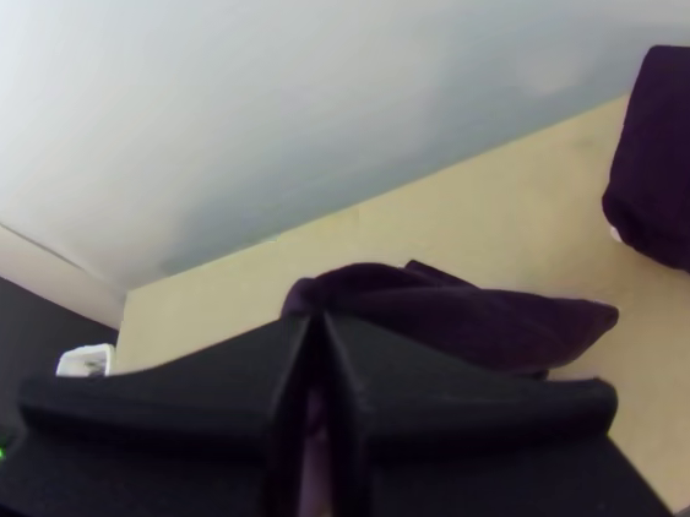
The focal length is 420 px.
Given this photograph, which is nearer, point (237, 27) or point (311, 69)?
point (237, 27)

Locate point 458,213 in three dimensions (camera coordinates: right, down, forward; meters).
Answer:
(0.125, -0.047, 0.449)

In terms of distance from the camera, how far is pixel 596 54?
0.442 m

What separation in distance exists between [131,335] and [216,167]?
1.304 ft

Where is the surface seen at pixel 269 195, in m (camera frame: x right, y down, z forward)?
(-0.137, -0.113, 0.749)

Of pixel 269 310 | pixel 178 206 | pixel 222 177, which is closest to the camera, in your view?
pixel 269 310

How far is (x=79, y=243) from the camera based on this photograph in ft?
3.172

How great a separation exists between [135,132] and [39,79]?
0.194m

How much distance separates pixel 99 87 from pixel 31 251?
2.758 ft

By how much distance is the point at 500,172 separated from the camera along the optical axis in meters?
0.435

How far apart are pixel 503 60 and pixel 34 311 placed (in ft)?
5.934

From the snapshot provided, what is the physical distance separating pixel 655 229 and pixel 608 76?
0.351 metres

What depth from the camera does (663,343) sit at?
0.272 m

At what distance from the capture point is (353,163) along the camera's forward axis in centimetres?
66.8

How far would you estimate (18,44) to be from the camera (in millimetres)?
423

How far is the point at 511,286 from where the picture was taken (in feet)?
1.253

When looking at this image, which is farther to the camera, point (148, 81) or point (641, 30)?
point (148, 81)

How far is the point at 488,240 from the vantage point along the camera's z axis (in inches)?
16.35

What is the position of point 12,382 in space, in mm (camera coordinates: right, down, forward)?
(-1291, 545, 1233)

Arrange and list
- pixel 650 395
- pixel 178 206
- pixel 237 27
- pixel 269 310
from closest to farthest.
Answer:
1. pixel 650 395
2. pixel 237 27
3. pixel 269 310
4. pixel 178 206

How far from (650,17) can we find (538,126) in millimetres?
248

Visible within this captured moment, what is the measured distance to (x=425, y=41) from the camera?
0.459 m
